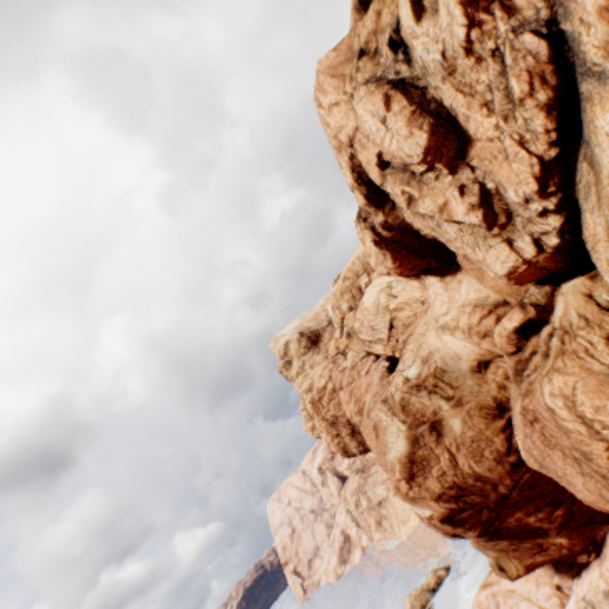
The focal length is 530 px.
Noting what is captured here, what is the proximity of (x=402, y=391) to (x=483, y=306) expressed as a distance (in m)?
6.28

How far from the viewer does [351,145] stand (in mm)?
22891

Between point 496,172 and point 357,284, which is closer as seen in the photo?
point 496,172

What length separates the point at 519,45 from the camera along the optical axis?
608 inches

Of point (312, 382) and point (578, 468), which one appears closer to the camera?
point (578, 468)

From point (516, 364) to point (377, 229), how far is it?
8378 millimetres

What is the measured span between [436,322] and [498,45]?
12.8 metres

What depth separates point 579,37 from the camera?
47.6 feet

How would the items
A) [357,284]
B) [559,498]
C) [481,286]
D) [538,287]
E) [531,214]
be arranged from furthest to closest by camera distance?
[357,284]
[559,498]
[481,286]
[538,287]
[531,214]

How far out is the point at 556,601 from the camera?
36625 millimetres

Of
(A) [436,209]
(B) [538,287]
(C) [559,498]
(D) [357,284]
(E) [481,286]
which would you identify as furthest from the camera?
(D) [357,284]

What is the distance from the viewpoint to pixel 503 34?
1576 centimetres

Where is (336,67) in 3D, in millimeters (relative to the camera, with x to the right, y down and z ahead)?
(1344, -9796, 22153)

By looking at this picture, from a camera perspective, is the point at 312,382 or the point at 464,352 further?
the point at 312,382

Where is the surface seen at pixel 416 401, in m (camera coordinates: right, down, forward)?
(5.71, 4.90, 27.53)

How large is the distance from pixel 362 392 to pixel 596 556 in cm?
3788

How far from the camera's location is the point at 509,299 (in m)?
23.7

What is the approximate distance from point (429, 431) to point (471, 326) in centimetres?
680

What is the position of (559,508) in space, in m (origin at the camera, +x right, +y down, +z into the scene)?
(13.75, 10.93, 29.66)

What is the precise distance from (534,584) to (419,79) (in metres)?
35.2

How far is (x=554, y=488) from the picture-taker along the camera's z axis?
28734mm

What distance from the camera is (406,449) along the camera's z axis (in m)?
28.9

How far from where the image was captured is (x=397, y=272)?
25.2 m
